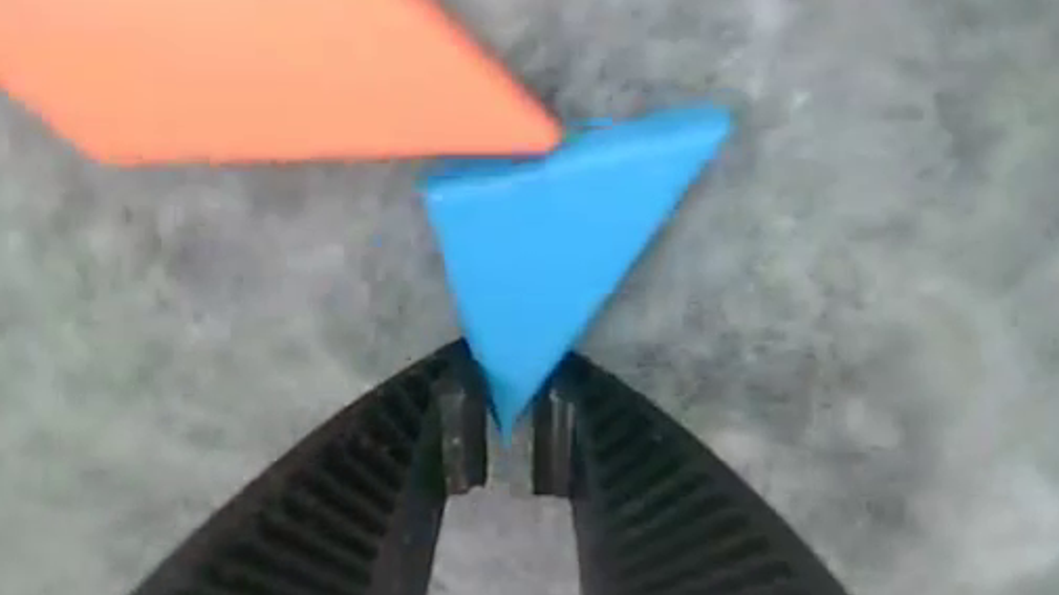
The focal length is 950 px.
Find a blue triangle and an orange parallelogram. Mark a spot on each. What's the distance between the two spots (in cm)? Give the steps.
Blue triangle: pixel (565, 229), depth ≈ 10.8 cm
Orange parallelogram: pixel (191, 28), depth ≈ 9.7 cm
Gap across the image ≈ 4.3 cm
Depth gap = 10.8 - 9.7 = 1.1 cm
Straight-line distance = sqrt(gap across the image^2 + depth gap^2) = sqrt(4.3^2 + 1.1^2) = 4.4 cm
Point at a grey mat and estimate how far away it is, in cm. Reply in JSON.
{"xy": [923, 355], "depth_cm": 13.5}
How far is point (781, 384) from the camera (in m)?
0.135
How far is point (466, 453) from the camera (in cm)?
11.5
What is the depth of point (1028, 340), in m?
0.135
